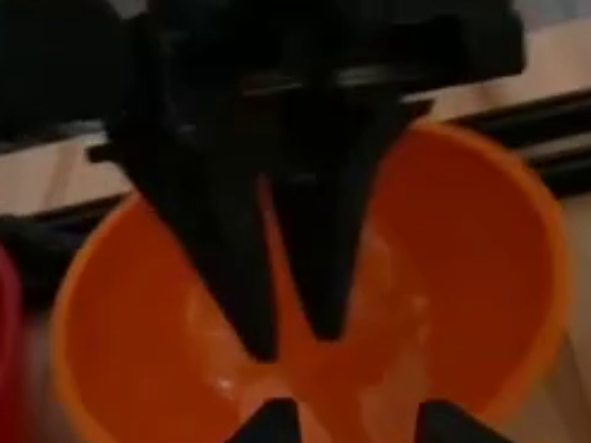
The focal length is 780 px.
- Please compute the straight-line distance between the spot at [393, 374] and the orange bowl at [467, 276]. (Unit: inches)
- Roughly 2.4 in in a straight line.
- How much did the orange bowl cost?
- Can't tell from the photo.
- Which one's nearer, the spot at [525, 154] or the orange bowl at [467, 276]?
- The orange bowl at [467, 276] is nearer.
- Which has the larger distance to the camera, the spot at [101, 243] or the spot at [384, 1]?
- The spot at [101, 243] is deeper.
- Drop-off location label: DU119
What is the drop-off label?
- The drop-off label is DU119.
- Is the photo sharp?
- No, the photo looks blurry.
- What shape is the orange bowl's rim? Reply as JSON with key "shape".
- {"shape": "round"}
